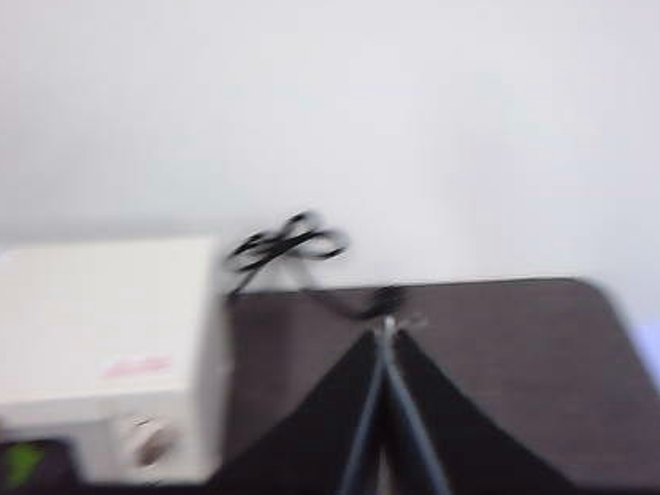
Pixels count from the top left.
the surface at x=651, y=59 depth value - 79.8 centimeters
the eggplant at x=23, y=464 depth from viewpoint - 61.1 centimeters
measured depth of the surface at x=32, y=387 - 56.9 centimeters
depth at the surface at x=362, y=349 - 11.9 centimeters
